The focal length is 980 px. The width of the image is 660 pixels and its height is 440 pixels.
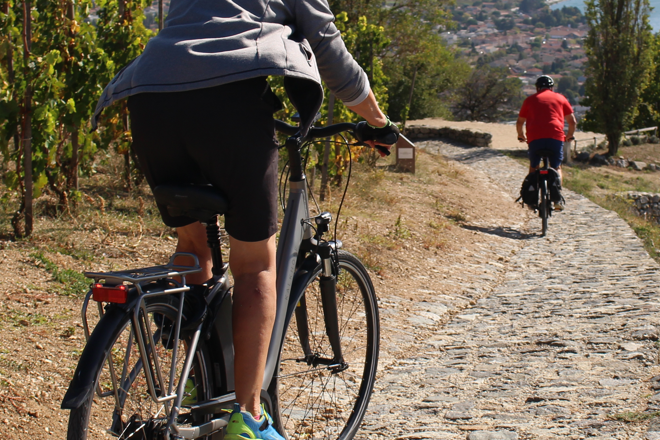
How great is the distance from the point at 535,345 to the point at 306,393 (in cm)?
247

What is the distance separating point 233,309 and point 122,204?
555 cm

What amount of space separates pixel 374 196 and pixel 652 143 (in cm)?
1605

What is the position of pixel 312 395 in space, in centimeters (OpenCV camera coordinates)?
(-7, 79, 445)

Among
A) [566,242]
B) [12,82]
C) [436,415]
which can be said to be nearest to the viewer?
[436,415]

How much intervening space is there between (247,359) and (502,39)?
61.7 meters

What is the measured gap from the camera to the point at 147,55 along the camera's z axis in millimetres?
3086

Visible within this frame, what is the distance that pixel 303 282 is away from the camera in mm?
3933

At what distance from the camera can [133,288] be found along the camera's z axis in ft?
9.71

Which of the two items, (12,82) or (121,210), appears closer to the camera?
(12,82)

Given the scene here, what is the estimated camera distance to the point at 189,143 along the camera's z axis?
309cm

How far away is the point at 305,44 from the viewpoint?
3.32 meters

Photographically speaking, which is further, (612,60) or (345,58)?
(612,60)

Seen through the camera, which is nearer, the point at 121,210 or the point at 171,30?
the point at 171,30

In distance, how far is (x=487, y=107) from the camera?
3723 cm

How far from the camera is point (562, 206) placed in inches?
502

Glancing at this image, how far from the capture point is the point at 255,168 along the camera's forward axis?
3.16m

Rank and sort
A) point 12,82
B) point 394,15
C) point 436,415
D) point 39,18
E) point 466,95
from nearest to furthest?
1. point 436,415
2. point 12,82
3. point 39,18
4. point 394,15
5. point 466,95

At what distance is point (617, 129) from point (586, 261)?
42.9ft

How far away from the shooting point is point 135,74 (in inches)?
121

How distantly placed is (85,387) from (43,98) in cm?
468

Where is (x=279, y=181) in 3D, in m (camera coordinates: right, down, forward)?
(-0.18, -0.14, 3.60)

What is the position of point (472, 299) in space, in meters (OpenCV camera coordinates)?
(1.20, 0.67, 8.14)
